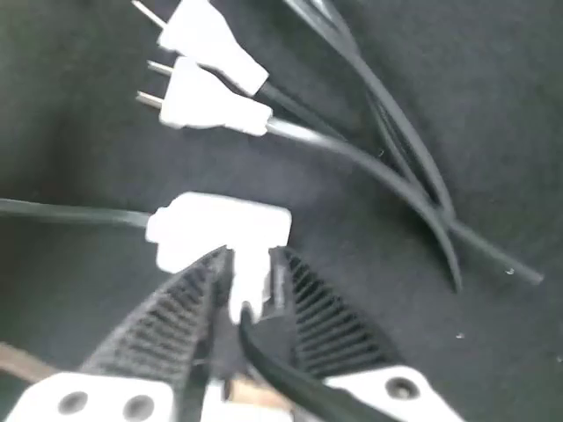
Determine whether the plug at column 220, row 226 or the surface at column 493, row 354 is closer to the camera. Return JSON.
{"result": "plug at column 220, row 226"}
For my depth test, please say which of the surface at column 106, row 34 and the surface at column 201, row 372 is the farther object. Return JSON.
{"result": "surface at column 106, row 34"}
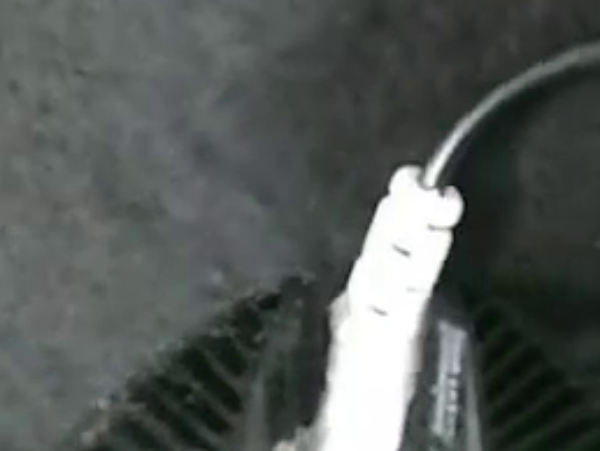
For my depth test, please say which of the white two-prong plug at column 396, row 245 and the surface at column 52, row 315 is the farther object. Return JSON.
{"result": "surface at column 52, row 315"}
